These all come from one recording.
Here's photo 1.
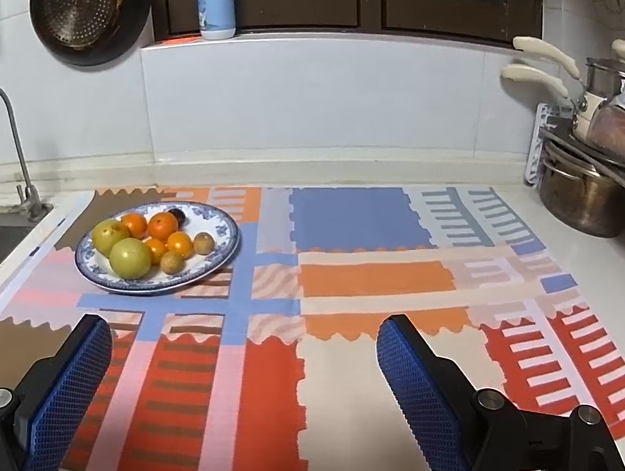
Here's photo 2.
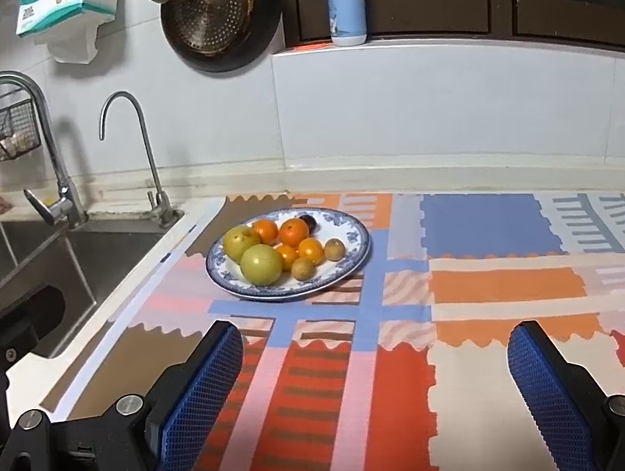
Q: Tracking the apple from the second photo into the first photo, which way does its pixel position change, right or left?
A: left
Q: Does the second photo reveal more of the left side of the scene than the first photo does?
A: yes
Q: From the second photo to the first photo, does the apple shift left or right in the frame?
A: left
